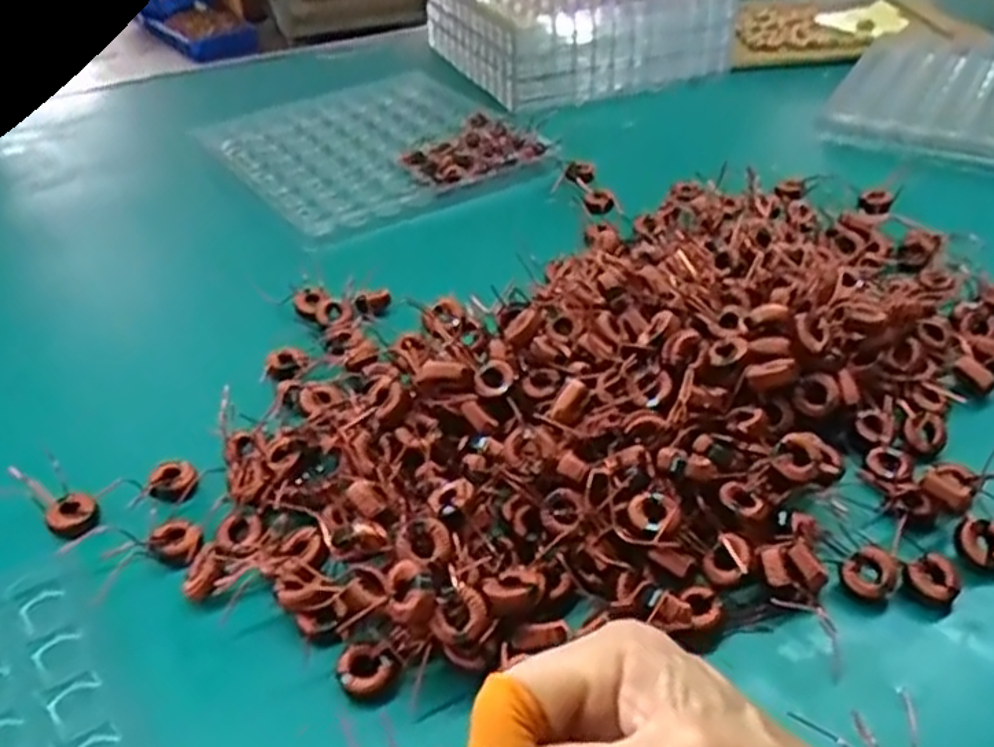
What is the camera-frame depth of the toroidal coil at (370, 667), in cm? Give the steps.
Opposite edges: (336, 669), (398, 669)
Real size across the line of sight ≈ 3.0 cm
Size in the image = 398 - 336 = 62 px
Focal length ≈ 900 px
Distance = focal length × real size / size in the image = 900 × 3.0 / 62 = 43.5 cm
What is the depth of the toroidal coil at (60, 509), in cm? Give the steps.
Opposite edges: (8, 472), (100, 507)
Real size across the line of sight ≈ 5.7 cm
Size in the image = √((100 - 8)² + (507 - 472)²) = 98 px
Distance = focal length × real size / size in the image = 900 × 5.7 / 98 = 52.3 cm
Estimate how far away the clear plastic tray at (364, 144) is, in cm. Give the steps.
Opposite edges: (194, 130), (558, 163)
Real size across the line of sight ≈ 37.9 cm
Size in the image = √((558 - 194)² + (163 - 130)²) = 365 px
Distance = focal length × real size / size in the image = 900 × 37.9 / 365 = 93.5 cm
